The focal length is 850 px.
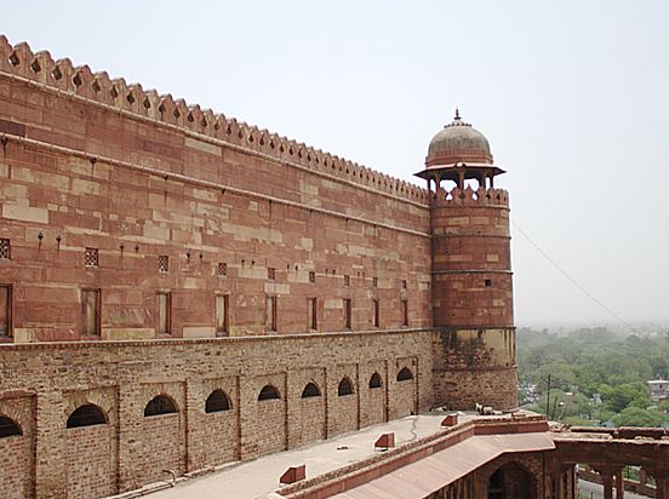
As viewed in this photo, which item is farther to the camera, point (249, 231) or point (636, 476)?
point (636, 476)

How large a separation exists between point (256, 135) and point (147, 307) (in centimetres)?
580

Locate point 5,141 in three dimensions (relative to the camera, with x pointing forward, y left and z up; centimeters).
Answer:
(1349, 530, 175)

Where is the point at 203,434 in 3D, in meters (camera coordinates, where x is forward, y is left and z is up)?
(17.38, 2.71, -3.81)

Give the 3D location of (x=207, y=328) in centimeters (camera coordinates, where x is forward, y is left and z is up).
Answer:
(1794, 268, -168)

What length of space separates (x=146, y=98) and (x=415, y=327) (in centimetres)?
1419

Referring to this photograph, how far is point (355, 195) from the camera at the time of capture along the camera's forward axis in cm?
2497

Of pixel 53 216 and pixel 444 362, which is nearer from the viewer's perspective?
pixel 53 216

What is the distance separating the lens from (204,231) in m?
18.0

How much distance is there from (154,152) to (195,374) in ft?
15.1

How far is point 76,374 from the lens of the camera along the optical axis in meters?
14.4

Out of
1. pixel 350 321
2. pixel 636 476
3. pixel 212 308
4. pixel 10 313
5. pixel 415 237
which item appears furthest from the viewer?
pixel 636 476

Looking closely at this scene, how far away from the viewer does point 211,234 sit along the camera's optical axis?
719 inches

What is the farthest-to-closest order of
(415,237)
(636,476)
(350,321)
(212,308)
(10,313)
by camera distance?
(636,476)
(415,237)
(350,321)
(212,308)
(10,313)

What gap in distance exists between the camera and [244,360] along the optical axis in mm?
19032

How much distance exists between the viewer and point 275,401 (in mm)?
20223

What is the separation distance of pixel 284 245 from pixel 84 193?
695 cm

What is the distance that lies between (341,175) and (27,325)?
1225 cm

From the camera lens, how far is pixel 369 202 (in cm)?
2575

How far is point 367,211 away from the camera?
2561cm

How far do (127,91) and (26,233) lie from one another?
383 cm

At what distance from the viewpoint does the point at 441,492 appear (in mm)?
19661

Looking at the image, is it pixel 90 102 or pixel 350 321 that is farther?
pixel 350 321
